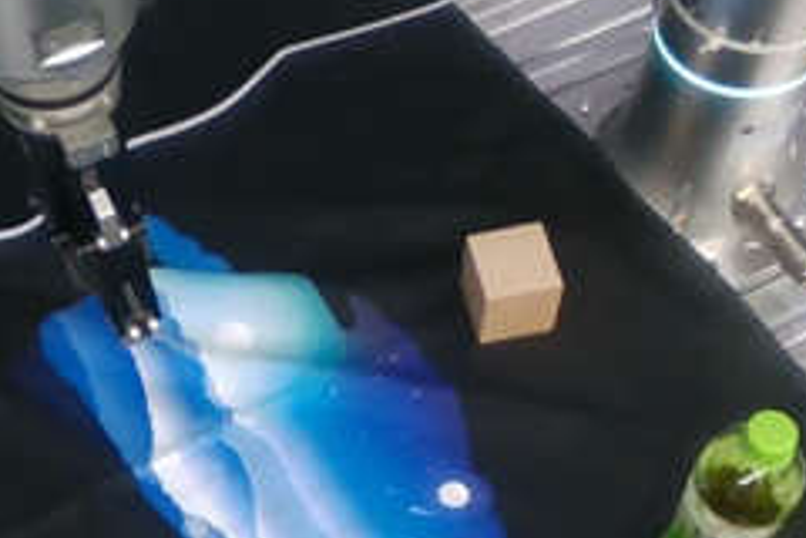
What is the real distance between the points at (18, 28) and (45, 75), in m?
0.033
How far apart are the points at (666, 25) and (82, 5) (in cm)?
51.4
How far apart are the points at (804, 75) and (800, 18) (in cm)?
7.1
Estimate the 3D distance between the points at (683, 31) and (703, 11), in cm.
3.0
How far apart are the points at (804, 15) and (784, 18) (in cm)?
1.4
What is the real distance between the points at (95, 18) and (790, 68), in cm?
54.6
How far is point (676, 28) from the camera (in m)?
1.078
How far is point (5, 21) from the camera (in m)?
0.720
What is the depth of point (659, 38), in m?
1.107
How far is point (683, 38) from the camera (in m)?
1.076
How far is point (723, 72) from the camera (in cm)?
107.5
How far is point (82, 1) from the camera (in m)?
0.723
